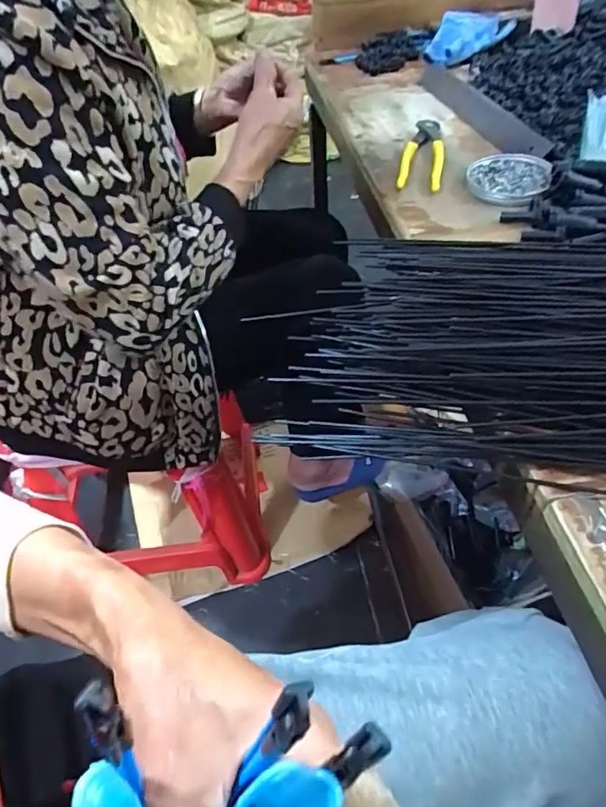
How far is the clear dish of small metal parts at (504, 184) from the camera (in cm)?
55.5
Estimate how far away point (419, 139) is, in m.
0.602
